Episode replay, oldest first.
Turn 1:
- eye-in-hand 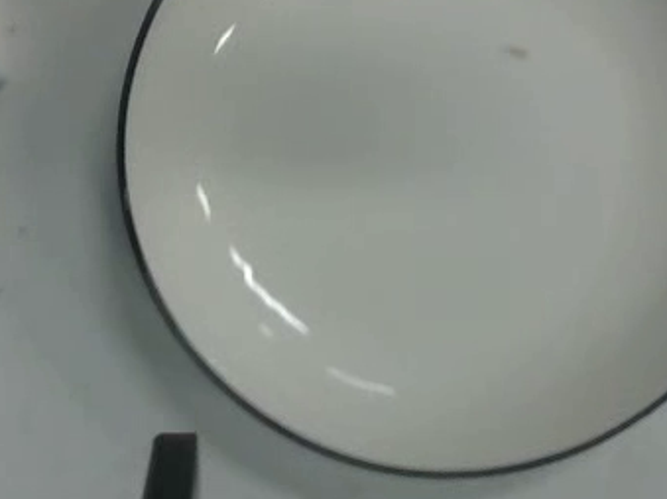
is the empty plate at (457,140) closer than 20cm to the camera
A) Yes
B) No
B) No
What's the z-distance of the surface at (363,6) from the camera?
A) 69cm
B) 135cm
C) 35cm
C) 35cm
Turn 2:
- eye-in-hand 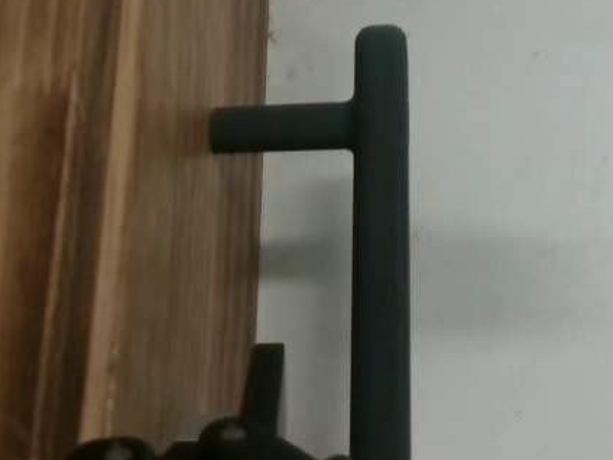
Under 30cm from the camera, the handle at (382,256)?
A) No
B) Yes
B) Yes
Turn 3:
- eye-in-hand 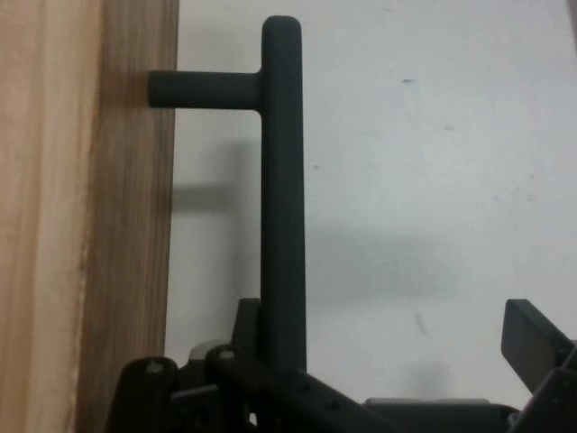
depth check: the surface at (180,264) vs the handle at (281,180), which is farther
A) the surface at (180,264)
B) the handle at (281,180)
A) the surface at (180,264)
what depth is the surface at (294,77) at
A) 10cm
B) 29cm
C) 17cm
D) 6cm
C) 17cm
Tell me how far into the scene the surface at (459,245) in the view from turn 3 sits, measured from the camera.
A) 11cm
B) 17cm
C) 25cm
C) 25cm
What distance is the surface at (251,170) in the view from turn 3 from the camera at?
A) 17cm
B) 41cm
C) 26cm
C) 26cm
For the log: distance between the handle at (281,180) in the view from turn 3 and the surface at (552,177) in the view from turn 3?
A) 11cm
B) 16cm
B) 16cm
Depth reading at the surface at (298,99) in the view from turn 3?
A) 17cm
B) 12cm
A) 17cm
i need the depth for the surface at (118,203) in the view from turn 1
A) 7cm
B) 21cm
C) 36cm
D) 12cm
C) 36cm
